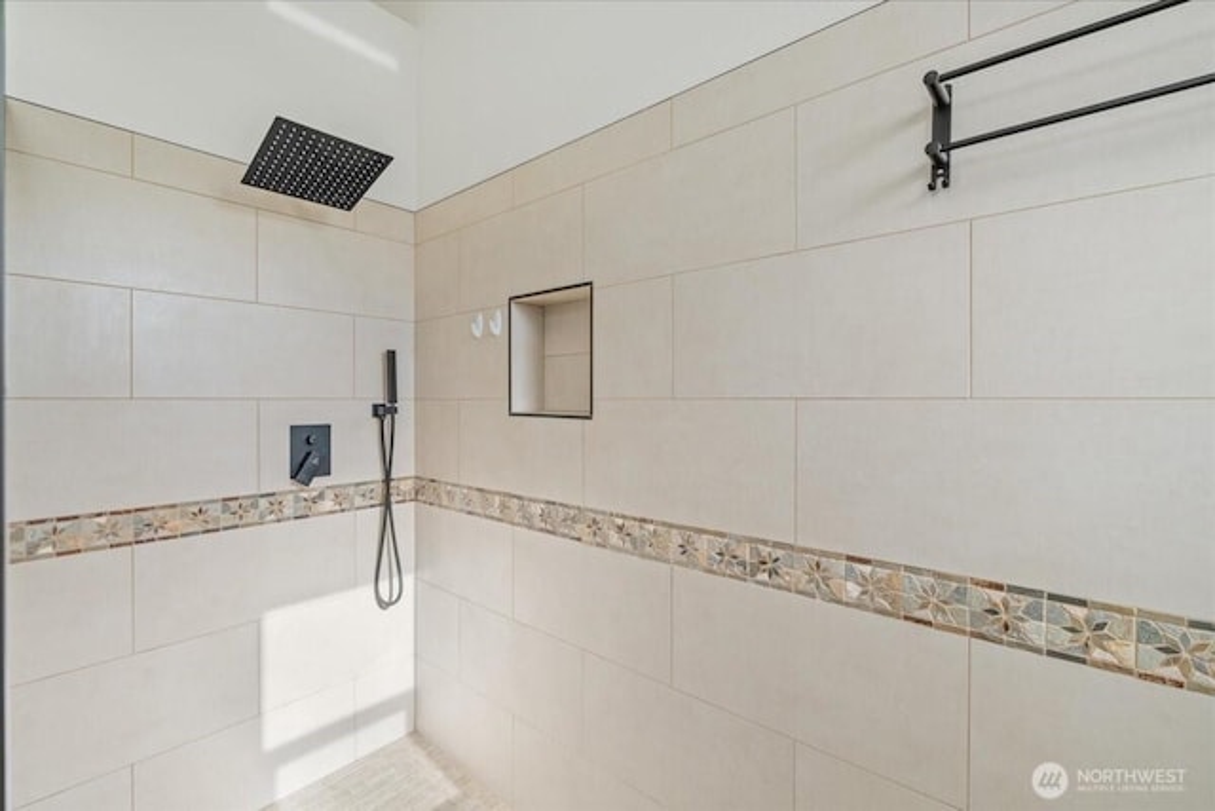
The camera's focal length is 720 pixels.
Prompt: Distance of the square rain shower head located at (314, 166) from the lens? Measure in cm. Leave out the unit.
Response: 171.0

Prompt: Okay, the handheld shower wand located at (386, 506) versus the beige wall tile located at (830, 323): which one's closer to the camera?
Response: beige wall tile

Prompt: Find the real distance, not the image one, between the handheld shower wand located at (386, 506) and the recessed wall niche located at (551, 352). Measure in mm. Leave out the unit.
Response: 714

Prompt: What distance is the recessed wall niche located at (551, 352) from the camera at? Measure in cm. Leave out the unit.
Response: 192.6

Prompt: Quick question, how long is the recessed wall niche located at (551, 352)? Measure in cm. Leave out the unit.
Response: 33.3

